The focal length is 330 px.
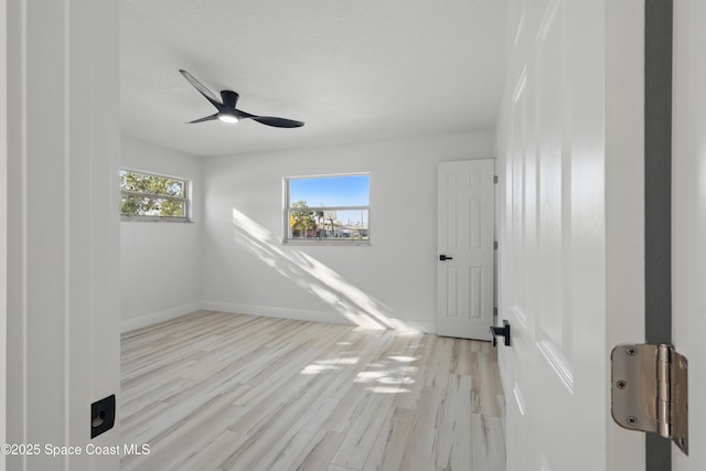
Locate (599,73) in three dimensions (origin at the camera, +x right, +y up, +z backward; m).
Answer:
(0.26, 0.17, -0.35)

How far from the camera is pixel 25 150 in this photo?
47 centimetres

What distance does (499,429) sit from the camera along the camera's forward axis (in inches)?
81.7

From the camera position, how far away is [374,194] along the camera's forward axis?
4348mm

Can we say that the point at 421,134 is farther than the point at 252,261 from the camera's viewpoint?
No

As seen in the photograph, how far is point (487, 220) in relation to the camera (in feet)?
12.3

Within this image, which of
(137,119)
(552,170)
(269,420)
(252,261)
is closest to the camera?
(552,170)

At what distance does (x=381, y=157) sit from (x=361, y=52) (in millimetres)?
2127

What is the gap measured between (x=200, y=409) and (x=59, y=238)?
219 cm

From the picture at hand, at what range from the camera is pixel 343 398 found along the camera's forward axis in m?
2.42

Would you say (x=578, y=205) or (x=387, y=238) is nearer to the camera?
(x=578, y=205)

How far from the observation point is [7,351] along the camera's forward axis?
1.51ft

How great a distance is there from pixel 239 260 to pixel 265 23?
3653mm

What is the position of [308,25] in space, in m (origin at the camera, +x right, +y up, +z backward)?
(-0.26, 1.24, -1.95)

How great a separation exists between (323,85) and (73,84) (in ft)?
7.91

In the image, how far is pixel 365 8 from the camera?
5.87 ft

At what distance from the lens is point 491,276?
3.73 metres

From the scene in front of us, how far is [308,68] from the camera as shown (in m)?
2.44

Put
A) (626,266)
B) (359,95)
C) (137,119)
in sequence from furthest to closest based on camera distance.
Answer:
(137,119), (359,95), (626,266)

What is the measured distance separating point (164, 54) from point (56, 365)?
2.43 m

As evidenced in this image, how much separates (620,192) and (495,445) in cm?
211

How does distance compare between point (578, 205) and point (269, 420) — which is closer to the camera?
point (578, 205)

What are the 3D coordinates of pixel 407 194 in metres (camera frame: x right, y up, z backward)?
(0.69, 0.52, -4.20)
